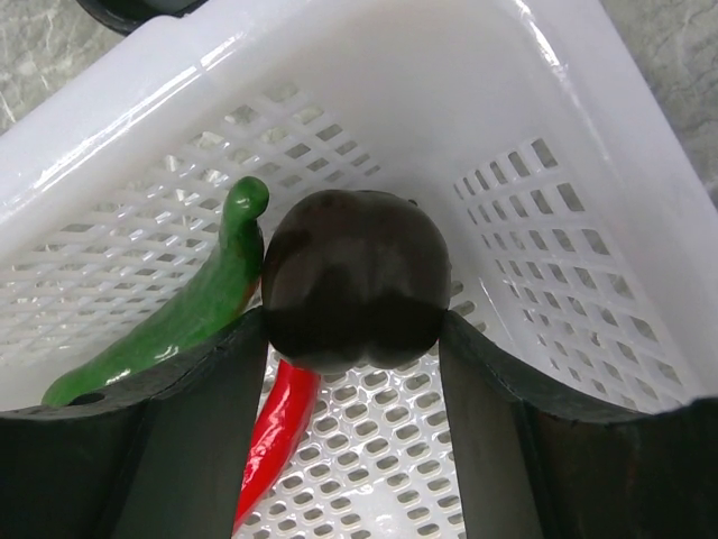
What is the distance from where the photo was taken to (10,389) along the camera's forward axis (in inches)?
7.05

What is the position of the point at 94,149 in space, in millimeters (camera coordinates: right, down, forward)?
(-54, -23, 87)

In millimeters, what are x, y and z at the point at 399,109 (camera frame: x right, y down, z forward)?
(8, -40, 113)

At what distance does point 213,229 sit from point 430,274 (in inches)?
2.86

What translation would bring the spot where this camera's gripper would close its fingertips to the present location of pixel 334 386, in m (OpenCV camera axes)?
(-0.009, 0.035, 0.049)

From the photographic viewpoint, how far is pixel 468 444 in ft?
0.344

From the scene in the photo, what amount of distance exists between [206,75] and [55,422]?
0.204ft

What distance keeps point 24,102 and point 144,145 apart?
0.170m

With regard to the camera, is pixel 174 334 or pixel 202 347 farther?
pixel 174 334

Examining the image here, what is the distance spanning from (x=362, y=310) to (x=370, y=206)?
0.098ft

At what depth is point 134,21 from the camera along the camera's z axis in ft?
0.556

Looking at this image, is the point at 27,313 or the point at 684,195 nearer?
the point at 684,195

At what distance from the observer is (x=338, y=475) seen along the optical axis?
0.206 meters

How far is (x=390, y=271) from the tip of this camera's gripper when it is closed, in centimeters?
3.4

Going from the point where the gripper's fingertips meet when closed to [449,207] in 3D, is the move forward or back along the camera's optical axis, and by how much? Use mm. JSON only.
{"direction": "forward", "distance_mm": 23}

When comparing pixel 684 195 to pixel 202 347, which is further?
pixel 202 347

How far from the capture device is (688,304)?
76mm

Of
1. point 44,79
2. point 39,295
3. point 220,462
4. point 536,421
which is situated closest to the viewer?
point 536,421

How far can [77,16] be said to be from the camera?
0.628 ft

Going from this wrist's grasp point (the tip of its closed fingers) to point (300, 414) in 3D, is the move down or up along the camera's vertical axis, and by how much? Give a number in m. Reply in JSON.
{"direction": "down", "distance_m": 0.042}

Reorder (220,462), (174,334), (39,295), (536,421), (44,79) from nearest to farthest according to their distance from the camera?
(536,421) < (220,462) < (39,295) < (174,334) < (44,79)

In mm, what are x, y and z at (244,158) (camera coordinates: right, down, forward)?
(-33, -29, 117)

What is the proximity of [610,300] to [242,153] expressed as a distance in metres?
0.095

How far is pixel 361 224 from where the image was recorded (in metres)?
0.123

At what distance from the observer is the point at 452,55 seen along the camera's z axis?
0.276 ft

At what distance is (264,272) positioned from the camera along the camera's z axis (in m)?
0.137

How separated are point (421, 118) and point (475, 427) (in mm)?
79
